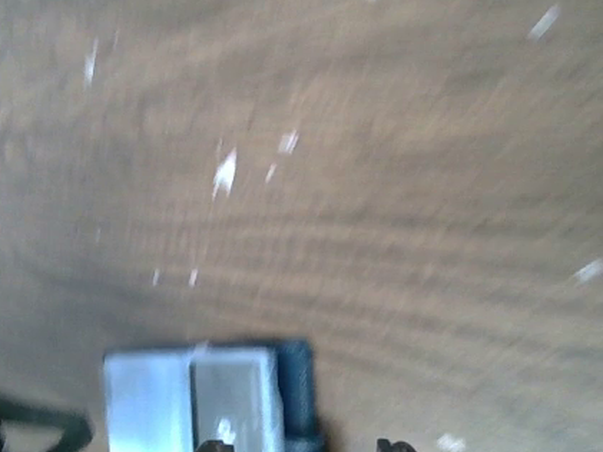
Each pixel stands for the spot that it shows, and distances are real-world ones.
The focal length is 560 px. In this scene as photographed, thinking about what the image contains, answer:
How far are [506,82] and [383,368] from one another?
11.6 centimetres

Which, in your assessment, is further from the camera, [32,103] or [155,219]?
[32,103]

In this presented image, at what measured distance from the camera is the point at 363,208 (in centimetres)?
23.5

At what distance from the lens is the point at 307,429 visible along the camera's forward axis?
9.26 inches

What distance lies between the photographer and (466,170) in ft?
0.68

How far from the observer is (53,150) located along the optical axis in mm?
409

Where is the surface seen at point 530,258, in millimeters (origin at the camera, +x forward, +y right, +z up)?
(189, 78, -11)

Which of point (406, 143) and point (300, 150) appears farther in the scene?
point (300, 150)

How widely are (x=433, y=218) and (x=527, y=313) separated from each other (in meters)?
0.05

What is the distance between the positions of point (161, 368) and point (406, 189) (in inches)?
6.43

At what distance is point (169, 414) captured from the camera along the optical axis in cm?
28.4

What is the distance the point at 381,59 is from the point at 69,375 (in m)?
0.29

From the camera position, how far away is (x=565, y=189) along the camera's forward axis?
0.18m

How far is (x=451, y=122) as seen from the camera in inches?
8.39

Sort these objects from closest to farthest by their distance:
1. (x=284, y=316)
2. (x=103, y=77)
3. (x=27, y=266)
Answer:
(x=284, y=316) < (x=103, y=77) < (x=27, y=266)

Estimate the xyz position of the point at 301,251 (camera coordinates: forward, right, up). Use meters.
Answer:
(0.253, 0.000, -0.012)

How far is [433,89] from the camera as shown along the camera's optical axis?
0.720 ft

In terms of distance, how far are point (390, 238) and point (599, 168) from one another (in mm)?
78

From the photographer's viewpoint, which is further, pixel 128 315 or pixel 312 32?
pixel 128 315

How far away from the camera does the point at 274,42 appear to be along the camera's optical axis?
0.28 metres

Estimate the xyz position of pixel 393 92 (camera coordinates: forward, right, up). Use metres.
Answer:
(0.231, 0.037, 0.054)

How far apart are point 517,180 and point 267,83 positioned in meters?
0.13

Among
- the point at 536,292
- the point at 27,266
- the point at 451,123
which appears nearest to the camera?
the point at 536,292
